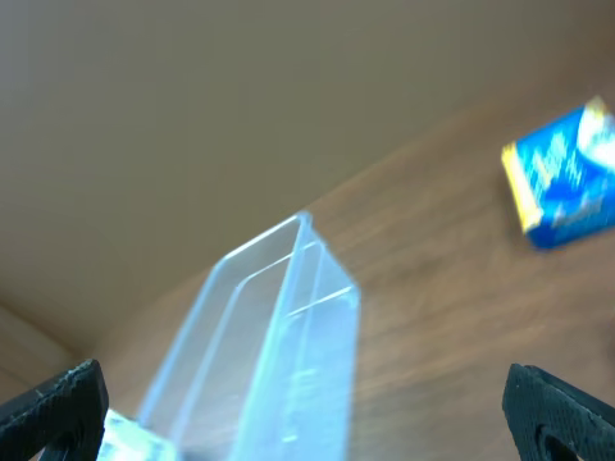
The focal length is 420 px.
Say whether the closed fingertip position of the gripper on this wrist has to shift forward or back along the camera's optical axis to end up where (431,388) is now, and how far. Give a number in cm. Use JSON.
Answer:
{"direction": "forward", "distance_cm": 18.4}

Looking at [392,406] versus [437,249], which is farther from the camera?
[437,249]

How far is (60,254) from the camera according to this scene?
799mm

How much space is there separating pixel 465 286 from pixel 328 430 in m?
0.152

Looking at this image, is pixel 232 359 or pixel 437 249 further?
pixel 232 359

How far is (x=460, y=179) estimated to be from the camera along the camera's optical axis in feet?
1.424

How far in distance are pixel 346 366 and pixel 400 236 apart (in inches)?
6.04

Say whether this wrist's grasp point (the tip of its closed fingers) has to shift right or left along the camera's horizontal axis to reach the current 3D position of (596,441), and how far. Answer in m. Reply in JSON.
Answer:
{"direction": "right", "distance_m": 0.045}

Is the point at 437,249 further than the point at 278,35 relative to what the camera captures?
No

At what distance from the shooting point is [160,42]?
0.527m

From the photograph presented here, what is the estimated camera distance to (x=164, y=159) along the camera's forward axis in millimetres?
636

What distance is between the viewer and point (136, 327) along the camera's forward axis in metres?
0.793

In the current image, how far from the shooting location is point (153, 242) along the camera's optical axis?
75.0cm

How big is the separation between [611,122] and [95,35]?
1.921 ft

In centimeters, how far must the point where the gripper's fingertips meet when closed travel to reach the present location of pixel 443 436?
19.5

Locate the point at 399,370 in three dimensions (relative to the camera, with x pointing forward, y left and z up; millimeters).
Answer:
(308, -68, -104)

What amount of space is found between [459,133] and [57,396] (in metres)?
0.510

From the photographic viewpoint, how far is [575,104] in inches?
15.56

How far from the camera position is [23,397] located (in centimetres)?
7.3

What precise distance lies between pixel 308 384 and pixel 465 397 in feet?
0.425

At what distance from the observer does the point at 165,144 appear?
617 mm

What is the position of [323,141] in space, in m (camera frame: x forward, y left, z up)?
(0.583, -0.023, 0.125)

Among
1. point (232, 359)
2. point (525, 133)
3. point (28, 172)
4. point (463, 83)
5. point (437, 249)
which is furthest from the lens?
point (28, 172)

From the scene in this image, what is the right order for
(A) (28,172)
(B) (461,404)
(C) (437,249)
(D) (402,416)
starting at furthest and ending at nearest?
(A) (28,172)
(C) (437,249)
(D) (402,416)
(B) (461,404)

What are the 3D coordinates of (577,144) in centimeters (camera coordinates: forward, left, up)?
(30.8, -20.5, 6.6)

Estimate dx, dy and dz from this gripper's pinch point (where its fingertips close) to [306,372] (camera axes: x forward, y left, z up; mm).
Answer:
(245, 2, -81)

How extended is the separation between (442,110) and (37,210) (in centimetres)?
69.1
